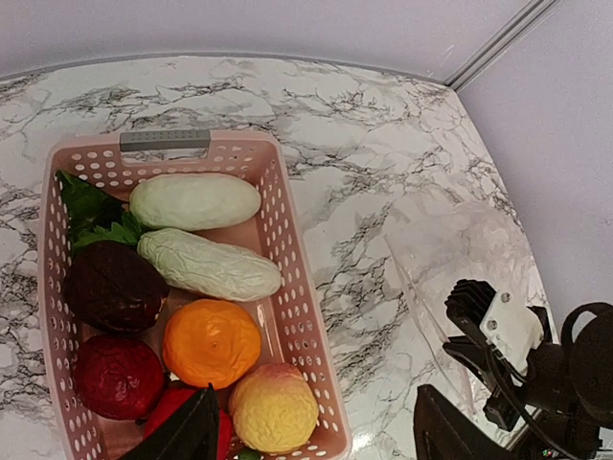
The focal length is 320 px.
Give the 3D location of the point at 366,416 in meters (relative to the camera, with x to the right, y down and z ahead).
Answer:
(0.060, 0.199, 0.317)

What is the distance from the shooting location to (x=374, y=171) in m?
0.449

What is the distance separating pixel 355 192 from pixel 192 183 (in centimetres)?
21.8

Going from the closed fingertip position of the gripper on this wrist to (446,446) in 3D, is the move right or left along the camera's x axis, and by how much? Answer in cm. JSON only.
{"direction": "right", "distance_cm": 3.3}

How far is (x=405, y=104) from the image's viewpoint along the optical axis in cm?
55.0

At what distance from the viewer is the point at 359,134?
46.4 cm

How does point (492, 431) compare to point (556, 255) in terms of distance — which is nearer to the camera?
point (492, 431)

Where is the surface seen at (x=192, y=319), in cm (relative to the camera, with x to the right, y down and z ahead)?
(-9.3, 6.4, 23.1)

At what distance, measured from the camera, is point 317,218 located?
0.380m

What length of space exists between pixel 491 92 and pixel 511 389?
0.668 meters

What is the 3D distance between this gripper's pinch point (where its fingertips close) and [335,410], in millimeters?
162

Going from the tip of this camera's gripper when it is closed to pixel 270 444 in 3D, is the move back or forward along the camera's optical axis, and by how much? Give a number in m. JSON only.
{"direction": "forward", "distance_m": 0.117}

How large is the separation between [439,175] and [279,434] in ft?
1.510

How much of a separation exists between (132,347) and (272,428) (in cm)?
12.0

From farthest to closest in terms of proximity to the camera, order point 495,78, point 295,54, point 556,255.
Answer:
point 495,78 → point 556,255 → point 295,54

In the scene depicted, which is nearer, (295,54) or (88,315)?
(88,315)

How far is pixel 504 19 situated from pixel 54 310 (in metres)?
0.848

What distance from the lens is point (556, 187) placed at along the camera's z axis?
1.754 feet

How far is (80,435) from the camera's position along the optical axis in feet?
0.533

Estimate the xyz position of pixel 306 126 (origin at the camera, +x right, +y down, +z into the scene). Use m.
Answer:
(-0.009, -0.150, 0.426)

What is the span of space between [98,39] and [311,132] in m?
0.334

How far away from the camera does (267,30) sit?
1.393ft

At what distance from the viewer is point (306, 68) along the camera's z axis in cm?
47.2

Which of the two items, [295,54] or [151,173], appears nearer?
[151,173]

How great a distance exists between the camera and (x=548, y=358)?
0.656ft

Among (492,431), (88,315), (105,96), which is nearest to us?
(88,315)

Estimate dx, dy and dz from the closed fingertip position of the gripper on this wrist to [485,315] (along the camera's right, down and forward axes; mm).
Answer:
(129, 6, 122)
